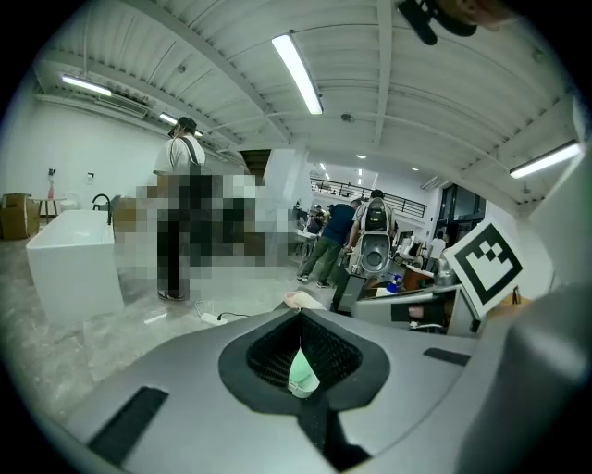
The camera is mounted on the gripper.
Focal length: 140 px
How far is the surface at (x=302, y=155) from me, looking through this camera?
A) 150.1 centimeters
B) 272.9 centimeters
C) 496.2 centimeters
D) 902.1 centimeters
B
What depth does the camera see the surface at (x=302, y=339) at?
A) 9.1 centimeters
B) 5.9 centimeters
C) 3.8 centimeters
A
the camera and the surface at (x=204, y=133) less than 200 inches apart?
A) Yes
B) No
A
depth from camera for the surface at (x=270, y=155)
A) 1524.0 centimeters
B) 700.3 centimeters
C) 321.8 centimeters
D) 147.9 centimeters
C
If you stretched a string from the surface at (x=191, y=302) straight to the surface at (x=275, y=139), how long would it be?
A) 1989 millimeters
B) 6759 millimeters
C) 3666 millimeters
C
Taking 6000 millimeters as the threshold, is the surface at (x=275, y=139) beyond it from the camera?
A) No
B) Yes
A
